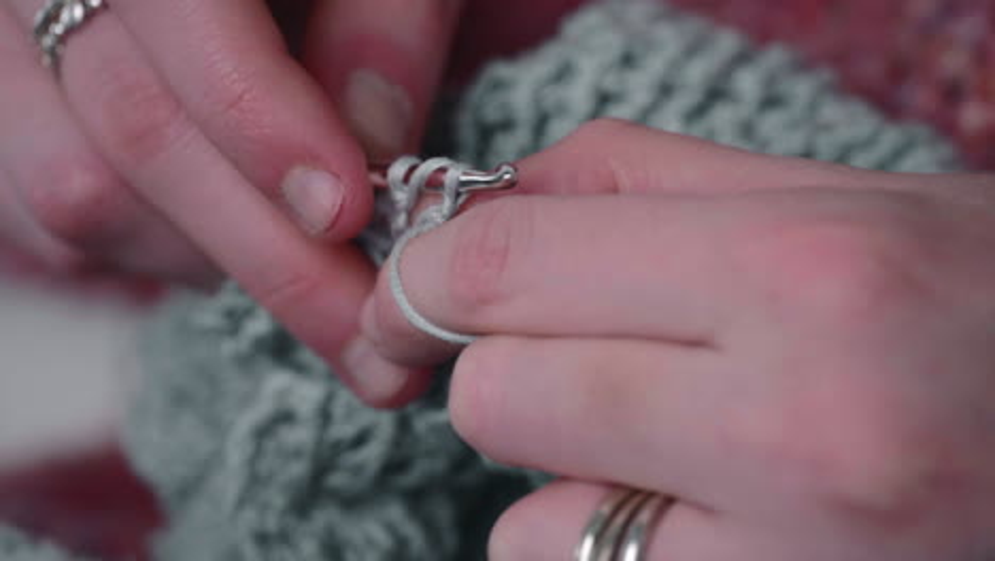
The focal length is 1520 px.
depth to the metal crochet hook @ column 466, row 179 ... 7.3 inches
